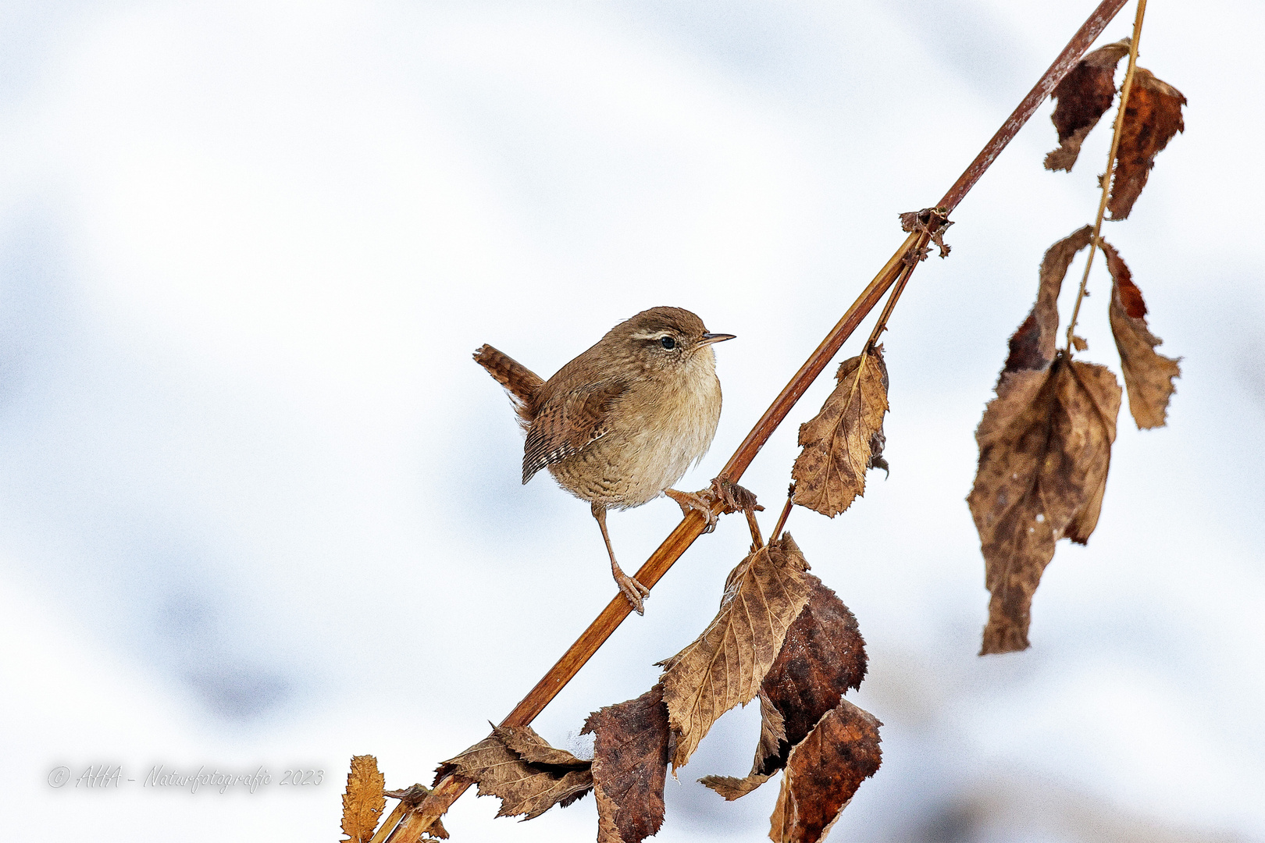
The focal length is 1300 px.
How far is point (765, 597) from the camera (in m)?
0.21
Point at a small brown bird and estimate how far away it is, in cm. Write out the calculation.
Position in the image: (621, 416)
Opposite edges: (571, 492), (692, 314)
Size in the image = √((692 - 571)² + (492 - 314)²) = 215 px
True size ≈ 5.2 cm
Distance = focal length · true size / size in the image = 1300 · 5.2 / 215 = 31.4 cm
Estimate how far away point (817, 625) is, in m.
0.21
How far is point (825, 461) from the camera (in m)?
0.20
